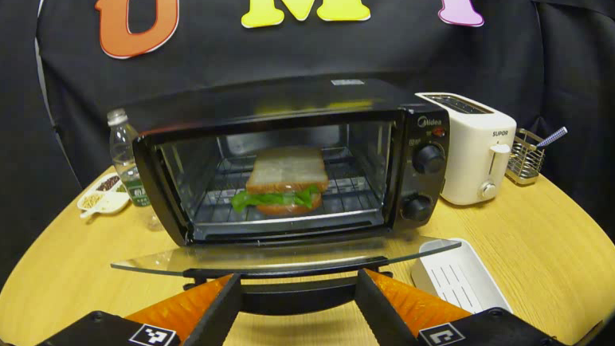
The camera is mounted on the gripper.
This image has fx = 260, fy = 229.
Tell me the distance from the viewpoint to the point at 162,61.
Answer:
528 mm
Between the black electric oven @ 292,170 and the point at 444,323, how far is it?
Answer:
261 mm
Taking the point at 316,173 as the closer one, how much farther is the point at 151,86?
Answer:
247 mm
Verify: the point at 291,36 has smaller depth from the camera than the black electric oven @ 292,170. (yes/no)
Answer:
no
